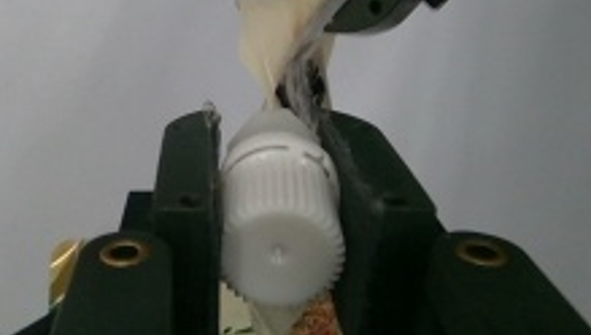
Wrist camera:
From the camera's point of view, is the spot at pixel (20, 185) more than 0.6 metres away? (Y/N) N
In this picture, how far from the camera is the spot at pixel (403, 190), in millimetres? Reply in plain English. The estimated depth of the spot at pixel (403, 190) from the camera is 83 millimetres.
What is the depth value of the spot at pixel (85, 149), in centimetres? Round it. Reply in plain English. The range from the camera to the spot at pixel (85, 149) is 30 centimetres.
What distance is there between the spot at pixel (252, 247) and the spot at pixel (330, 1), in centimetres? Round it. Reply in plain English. Measured point to point, the spot at pixel (252, 247) and the spot at pixel (330, 1) are 7 centimetres apart.
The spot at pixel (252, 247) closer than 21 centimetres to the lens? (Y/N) Y
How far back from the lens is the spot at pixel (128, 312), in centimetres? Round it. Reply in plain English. The spot at pixel (128, 312) is at a depth of 6 centimetres.
